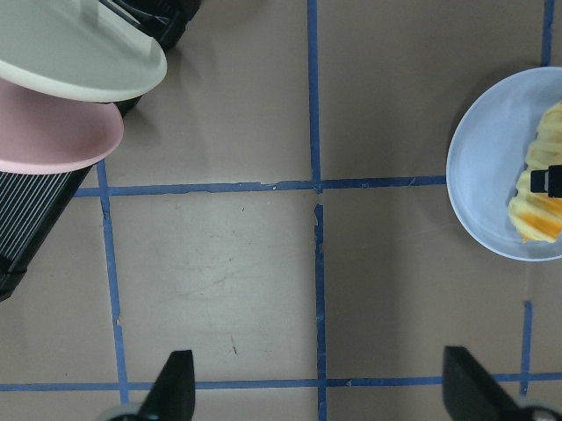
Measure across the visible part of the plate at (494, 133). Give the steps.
Actual size ≈ 18.5 cm
Edge pixels: (504, 79), (504, 255)
Apparent size = 255 - 79 = 176 px
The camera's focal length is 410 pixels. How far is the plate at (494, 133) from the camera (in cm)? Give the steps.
Depth = focal length × actual size / apparent size = 410 × 18.5 / 176 = 43.1 cm
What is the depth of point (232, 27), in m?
0.430
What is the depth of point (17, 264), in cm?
44.2
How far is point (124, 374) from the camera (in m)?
0.496
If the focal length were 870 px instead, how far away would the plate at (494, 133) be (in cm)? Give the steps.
Depth = focal length × actual size / apparent size = 870 × 18.5 / 176 = 91.4 cm
